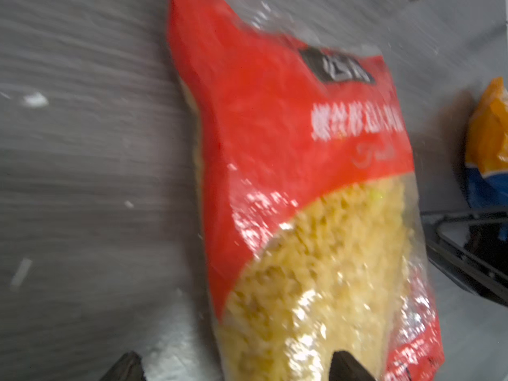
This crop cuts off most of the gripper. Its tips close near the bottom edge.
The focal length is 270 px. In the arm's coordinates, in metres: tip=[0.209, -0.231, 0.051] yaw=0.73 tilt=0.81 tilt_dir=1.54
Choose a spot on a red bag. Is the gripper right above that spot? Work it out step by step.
Red bag: at (309, 196)
Spot straight below the gripper: (184, 337)
Error right in the picture ~ 0.038 m
Error up in the picture ~ 0.059 m
Picture right, in the arm's axes = (cos(yaw), sin(yaw)) = (cos(0.73), sin(0.73)) = (0.745, 0.667)
Picture up, in the arm's axes = (-sin(yaw), cos(yaw)) = (-0.667, 0.745)
Move = error right * picture right + error up * picture up = 0.038 * (0.745, 0.667) + 0.059 * (-0.667, 0.745) = (-0.011, 0.069) m
Target = tip + move = (0.209, -0.231) + (-0.011, 0.069) = (0.198, -0.162) m
Distance to move = sqrt((-0.011)**2 + 0.069**2) = 0.070 m
Lined up (within 0.02 m)? 0.070 >= 0.02, so no
